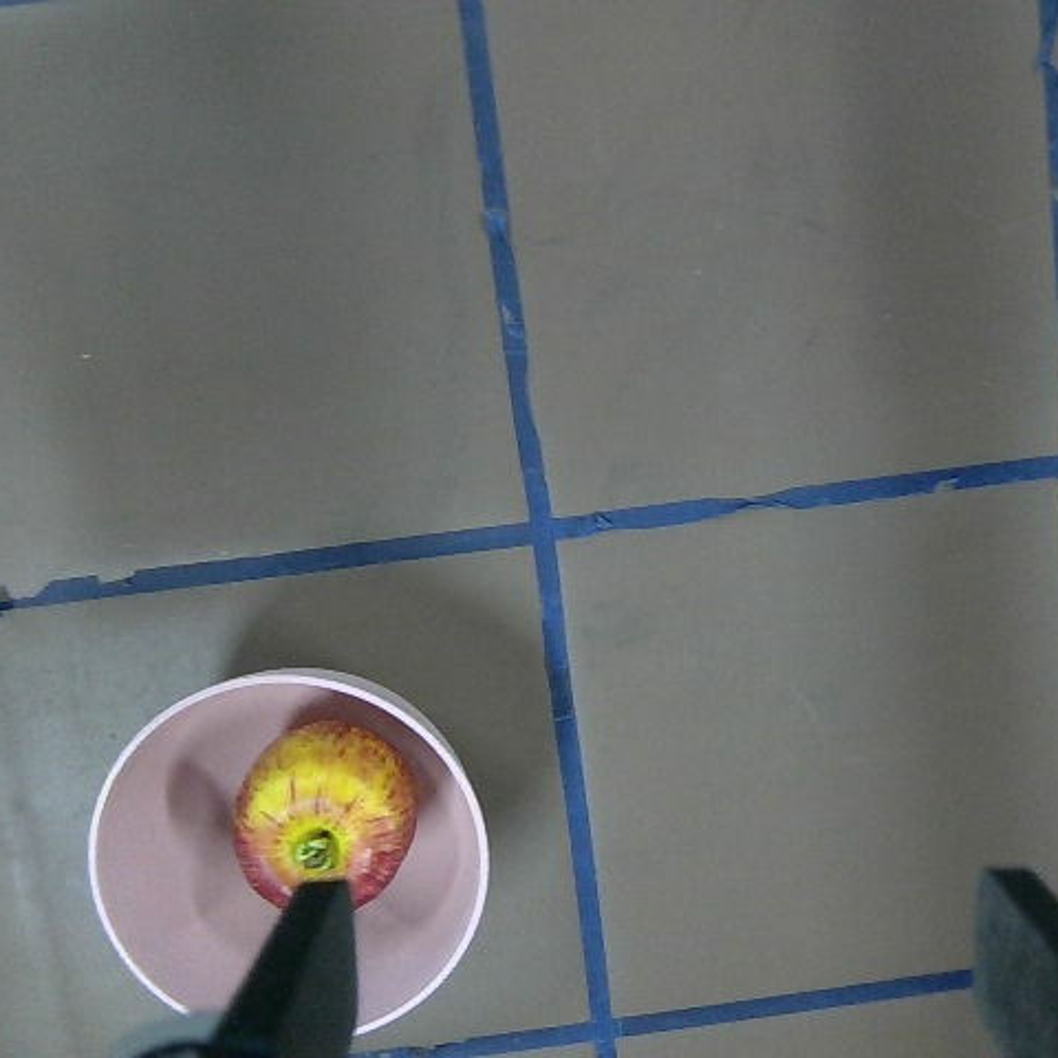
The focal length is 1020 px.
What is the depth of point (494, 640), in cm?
44.5
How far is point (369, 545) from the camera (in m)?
0.436
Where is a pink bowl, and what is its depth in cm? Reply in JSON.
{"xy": [184, 915], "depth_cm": 41.7}
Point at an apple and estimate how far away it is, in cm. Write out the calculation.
Location: (325, 805)
Edge pixels: (234, 814), (415, 814)
Size in pixels = 415 - 234 = 181 px
Physical size ~ 6.8 cm
Distance from the camera = focal length * physical size / size in pixels = 1020 * 6.8 / 181 = 38.3 cm
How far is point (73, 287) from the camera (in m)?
0.413
